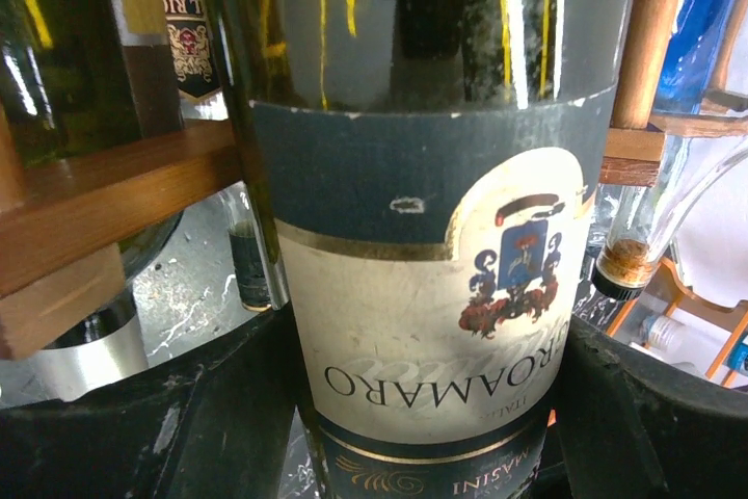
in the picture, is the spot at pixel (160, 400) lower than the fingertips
Yes
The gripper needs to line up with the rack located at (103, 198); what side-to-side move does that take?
Left 1.8 inches
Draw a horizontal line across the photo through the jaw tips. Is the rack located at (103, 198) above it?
Yes
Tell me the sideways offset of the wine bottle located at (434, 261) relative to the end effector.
Right 0.1 inches
